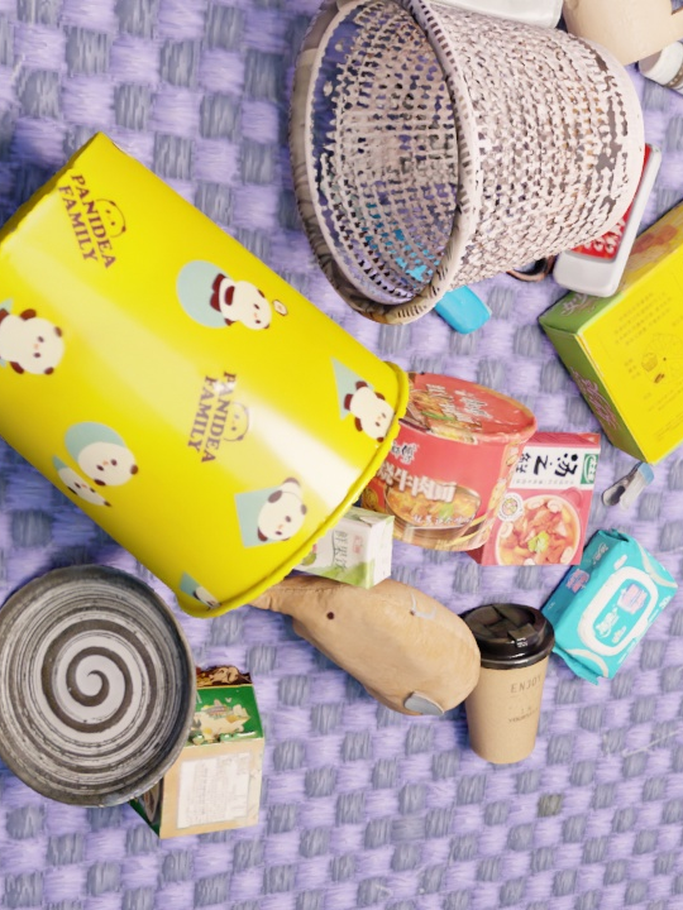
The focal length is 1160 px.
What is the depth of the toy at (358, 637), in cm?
94.1
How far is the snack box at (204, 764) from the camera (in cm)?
92.2
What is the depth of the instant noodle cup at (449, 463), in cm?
93.2
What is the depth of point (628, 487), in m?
1.074
